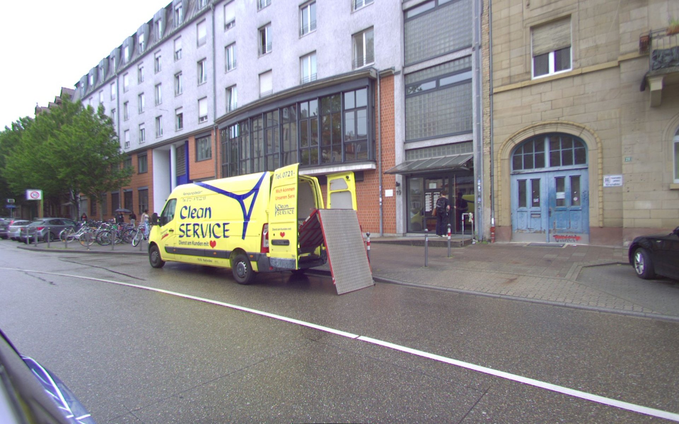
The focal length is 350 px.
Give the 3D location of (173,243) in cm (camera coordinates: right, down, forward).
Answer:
(-444, 87, 973)

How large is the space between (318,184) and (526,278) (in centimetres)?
501

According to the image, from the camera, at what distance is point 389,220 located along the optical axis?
15735 mm

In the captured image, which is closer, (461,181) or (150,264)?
(150,264)

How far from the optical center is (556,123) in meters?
11.6

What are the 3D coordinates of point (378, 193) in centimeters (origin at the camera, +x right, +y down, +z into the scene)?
(203, -78, 1608)

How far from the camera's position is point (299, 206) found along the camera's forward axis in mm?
6853

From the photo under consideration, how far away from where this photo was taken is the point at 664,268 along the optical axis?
264 inches

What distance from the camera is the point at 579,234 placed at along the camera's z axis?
37.6 feet

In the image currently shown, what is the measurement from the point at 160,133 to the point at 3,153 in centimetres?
2782

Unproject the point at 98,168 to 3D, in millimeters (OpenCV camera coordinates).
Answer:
(-18927, -3309, 28298)

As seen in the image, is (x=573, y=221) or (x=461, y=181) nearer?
(x=573, y=221)

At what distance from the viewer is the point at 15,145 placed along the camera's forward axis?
43226 millimetres

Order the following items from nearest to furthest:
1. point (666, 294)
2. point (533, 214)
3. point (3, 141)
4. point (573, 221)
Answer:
point (666, 294) < point (573, 221) < point (533, 214) < point (3, 141)

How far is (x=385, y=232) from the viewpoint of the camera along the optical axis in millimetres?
15869

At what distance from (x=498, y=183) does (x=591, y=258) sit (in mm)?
4246

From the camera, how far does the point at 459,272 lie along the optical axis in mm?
8172

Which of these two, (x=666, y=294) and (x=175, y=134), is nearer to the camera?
(x=666, y=294)

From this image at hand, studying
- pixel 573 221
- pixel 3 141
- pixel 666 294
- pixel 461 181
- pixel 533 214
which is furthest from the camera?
pixel 3 141

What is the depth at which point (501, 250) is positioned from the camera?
10815mm

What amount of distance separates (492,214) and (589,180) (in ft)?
10.0

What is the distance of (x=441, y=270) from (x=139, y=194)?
3315 cm

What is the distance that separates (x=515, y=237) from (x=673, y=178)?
14.8ft
